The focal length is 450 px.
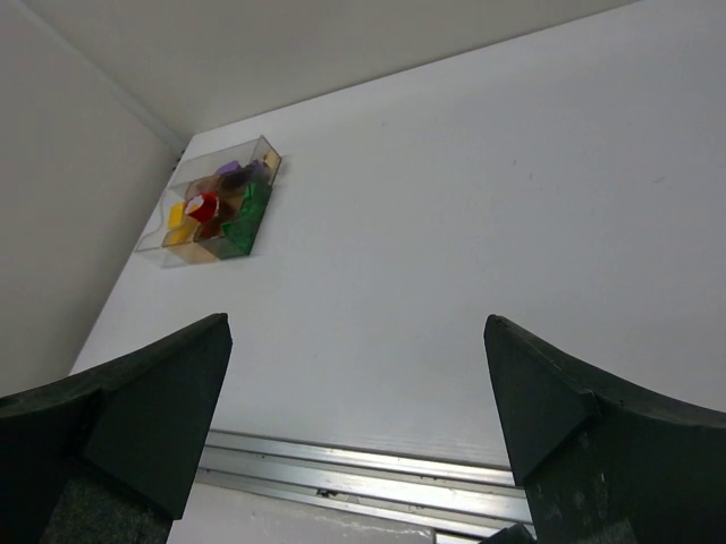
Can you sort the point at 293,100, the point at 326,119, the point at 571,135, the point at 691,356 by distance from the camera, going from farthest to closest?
the point at 293,100, the point at 326,119, the point at 571,135, the point at 691,356

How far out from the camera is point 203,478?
586mm

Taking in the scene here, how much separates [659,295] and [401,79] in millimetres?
608

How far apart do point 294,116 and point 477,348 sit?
679mm

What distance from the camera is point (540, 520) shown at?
0.101 metres

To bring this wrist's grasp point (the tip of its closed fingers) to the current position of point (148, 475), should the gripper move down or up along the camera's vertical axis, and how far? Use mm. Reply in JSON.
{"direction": "down", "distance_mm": 26}

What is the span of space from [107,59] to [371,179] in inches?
27.11

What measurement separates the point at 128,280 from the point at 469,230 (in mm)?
712

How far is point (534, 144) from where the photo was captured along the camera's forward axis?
2.053ft

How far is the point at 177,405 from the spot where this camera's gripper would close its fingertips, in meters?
0.060

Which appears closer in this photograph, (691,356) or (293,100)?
(691,356)

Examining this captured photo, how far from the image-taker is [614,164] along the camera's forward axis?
552 millimetres

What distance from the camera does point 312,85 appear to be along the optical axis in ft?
3.060

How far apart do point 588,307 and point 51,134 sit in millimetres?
1032

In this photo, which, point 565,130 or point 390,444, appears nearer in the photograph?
point 390,444

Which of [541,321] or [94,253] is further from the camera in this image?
[94,253]

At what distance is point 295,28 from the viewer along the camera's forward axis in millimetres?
822

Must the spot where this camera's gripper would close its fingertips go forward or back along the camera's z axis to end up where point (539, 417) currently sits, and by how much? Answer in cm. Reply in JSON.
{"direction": "back", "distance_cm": 4.8}

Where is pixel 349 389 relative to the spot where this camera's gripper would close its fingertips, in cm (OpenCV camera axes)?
(-2.3, 13.1, 40.6)

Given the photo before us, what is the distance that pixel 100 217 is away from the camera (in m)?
0.967

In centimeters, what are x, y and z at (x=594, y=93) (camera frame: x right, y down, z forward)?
(31.5, -24.9, 62.6)

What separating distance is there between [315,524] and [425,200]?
44.5cm

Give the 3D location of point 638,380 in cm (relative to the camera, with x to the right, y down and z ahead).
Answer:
(25.3, 10.7, 42.1)

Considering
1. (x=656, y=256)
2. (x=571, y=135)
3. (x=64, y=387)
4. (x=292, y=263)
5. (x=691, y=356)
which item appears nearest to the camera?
(x=64, y=387)

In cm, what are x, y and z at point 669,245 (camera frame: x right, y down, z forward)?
(31.8, -2.5, 47.2)

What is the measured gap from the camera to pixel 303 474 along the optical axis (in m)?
0.528

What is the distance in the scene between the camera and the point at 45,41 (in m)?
0.906
